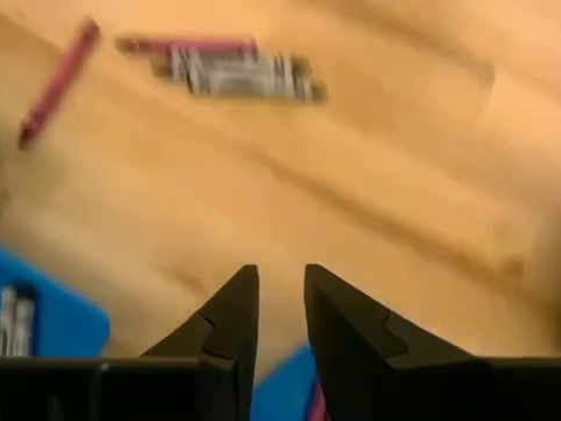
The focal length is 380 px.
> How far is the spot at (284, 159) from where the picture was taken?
23.9 centimeters
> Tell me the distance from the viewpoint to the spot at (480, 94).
27.0 centimeters
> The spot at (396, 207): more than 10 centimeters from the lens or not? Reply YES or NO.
YES
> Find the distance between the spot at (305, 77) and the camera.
24.8 centimeters
